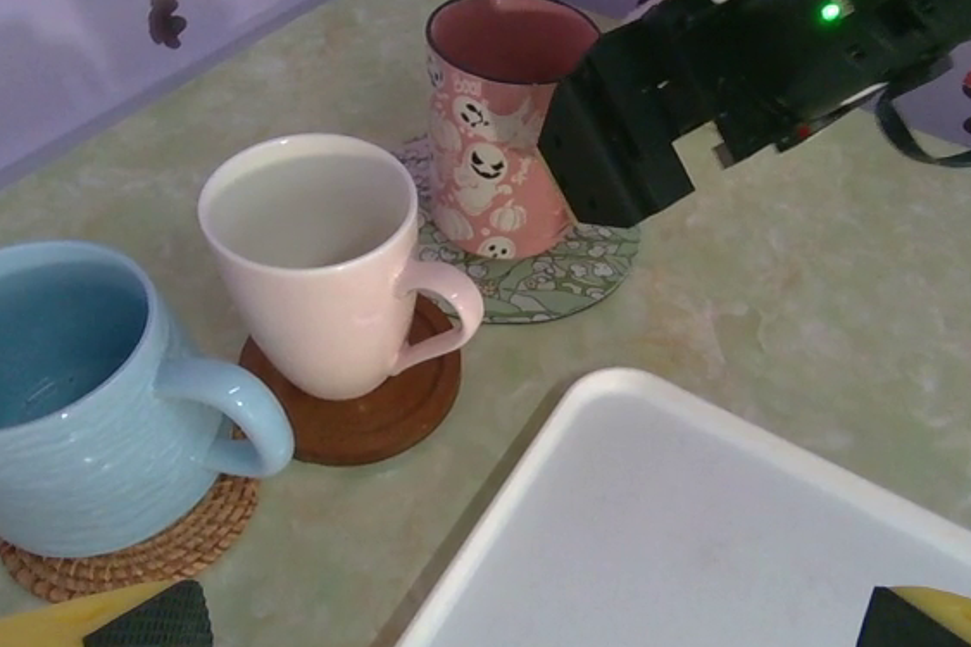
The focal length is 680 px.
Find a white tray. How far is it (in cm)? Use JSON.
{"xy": [645, 615], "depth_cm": 28.3}
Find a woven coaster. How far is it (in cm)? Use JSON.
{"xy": [188, 546], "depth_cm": 28.2}
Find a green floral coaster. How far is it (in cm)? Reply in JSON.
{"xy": [552, 285], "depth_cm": 39.2}
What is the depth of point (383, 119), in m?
0.475
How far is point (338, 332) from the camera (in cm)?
26.6
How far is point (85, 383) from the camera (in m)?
0.298
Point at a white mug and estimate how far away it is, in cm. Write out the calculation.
Position in the image: (307, 216)
Opposite edges: (270, 140), (397, 373)
Apparent span = √((397 - 270)² + (373 - 140)²) = 265 px
Real span ≈ 11.2 cm
Distance from the camera = focal length × real span / apparent span = 680 × 11.2 / 265 = 28.7 cm
